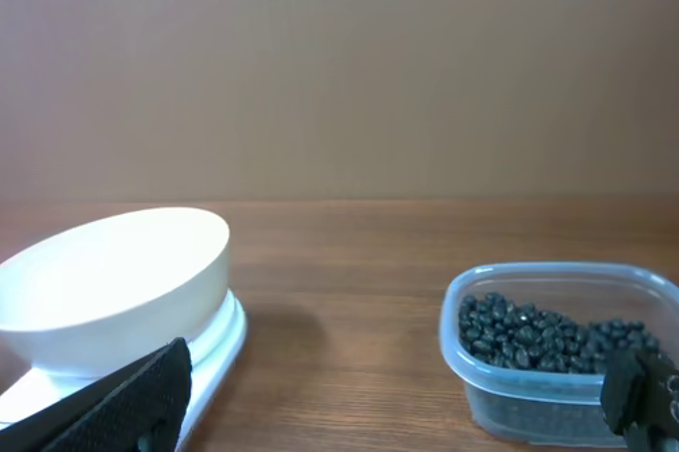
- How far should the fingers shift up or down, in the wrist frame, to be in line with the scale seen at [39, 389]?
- 18.2 cm down
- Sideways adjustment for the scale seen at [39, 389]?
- 26.8 cm left
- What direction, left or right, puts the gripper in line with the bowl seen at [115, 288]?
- left
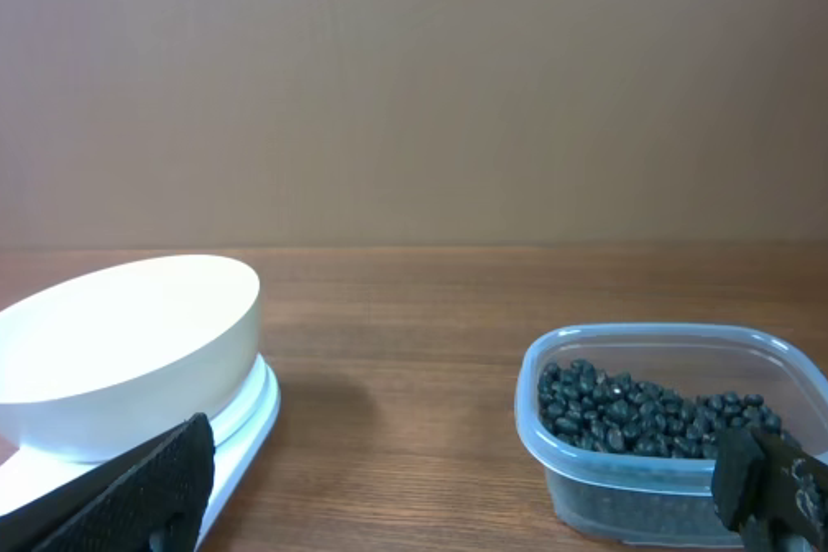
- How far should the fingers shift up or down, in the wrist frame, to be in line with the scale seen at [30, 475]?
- 18.1 cm down
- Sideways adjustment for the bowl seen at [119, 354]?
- 24.8 cm left
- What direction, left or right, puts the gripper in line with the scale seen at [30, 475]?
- left
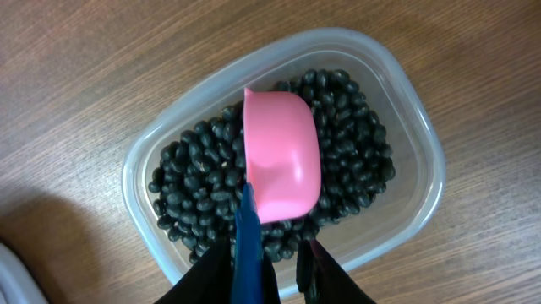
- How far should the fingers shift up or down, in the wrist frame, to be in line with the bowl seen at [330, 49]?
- 6.1 cm up
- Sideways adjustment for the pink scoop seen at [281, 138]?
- 0.6 cm right
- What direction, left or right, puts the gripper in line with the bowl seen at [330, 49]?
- right
